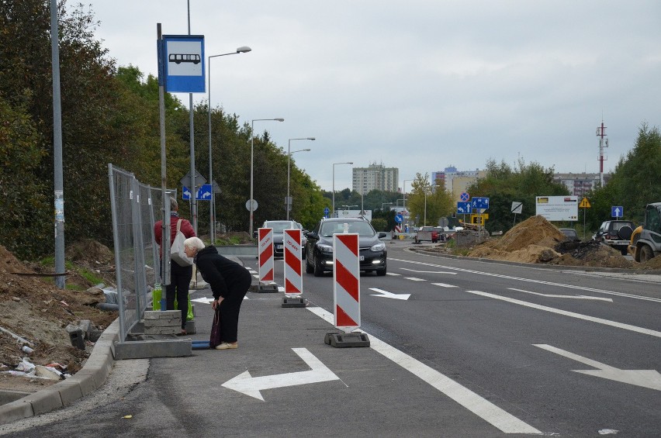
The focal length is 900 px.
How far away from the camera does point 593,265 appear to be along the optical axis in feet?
109

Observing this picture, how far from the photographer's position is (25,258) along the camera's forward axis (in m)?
25.9

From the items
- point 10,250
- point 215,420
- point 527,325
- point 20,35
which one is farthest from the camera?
point 20,35

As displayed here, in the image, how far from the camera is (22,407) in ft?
21.9

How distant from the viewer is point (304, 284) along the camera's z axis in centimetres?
2245

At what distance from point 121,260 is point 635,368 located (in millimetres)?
5611

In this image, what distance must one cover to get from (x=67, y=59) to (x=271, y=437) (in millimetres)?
26629

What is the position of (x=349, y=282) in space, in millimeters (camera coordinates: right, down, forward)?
(229, 765, 10766)

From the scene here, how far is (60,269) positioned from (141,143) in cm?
3448

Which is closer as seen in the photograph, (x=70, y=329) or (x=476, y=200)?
(x=70, y=329)

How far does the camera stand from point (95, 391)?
788 cm

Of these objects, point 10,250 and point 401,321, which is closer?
point 401,321

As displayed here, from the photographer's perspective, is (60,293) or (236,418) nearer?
(236,418)

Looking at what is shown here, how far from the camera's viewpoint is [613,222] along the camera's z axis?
2077 inches

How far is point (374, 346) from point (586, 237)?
198ft

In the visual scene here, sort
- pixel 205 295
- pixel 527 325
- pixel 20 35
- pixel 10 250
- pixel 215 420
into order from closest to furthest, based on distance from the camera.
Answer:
pixel 215 420 < pixel 527 325 < pixel 205 295 < pixel 10 250 < pixel 20 35

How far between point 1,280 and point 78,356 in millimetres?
4051

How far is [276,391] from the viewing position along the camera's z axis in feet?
25.4

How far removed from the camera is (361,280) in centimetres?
2350

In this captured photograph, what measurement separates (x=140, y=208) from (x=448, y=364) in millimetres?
4964

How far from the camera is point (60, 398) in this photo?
23.6 feet

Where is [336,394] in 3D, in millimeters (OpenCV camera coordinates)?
(49, 1485, 7551)

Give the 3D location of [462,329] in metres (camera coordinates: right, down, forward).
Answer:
(1.81, 1.52, 12.25)
